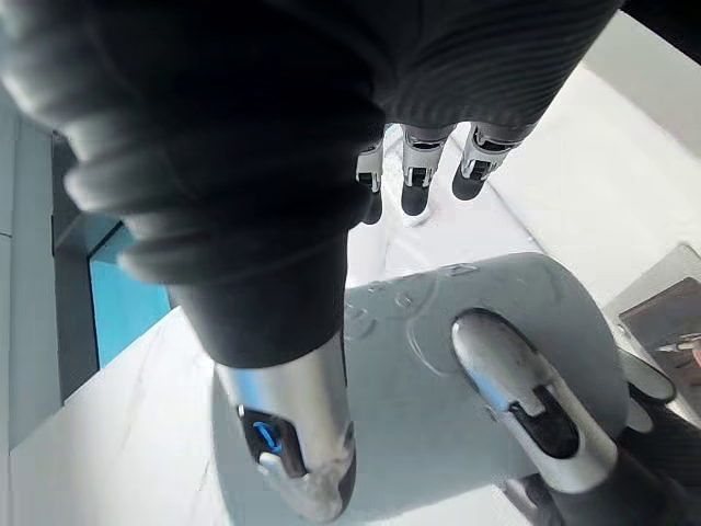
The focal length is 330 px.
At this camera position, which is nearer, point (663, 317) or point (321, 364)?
point (321, 364)

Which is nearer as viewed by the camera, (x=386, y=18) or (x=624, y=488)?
(x=386, y=18)

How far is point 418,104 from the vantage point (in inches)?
3.13

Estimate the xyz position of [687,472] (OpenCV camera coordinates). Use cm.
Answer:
(9.8, 5.6, 9.2)

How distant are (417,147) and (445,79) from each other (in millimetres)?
79

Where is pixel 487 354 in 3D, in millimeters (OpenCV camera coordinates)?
(37, 20, 86)

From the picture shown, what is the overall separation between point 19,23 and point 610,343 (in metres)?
0.148

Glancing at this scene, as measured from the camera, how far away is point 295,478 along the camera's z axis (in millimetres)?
73

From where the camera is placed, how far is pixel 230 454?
0.094 metres

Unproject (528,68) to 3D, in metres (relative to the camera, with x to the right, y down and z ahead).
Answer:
(0.038, -0.043, 0.068)

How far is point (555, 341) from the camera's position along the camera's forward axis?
0.101 metres

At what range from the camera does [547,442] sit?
78 millimetres

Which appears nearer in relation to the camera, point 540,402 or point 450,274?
point 540,402

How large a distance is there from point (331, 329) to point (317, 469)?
0.033 meters

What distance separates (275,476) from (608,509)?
0.075 m

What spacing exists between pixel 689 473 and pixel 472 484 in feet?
0.203

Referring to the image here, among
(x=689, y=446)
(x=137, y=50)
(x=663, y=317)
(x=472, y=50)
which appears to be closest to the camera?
(x=137, y=50)

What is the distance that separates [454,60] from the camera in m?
0.064

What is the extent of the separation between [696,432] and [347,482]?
0.113 m

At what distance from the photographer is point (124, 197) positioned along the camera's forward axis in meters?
0.047

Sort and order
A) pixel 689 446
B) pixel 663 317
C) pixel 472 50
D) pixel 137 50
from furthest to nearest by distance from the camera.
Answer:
pixel 663 317 > pixel 689 446 > pixel 472 50 > pixel 137 50

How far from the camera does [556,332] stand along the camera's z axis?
0.333 ft

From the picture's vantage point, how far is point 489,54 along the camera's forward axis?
6.3cm
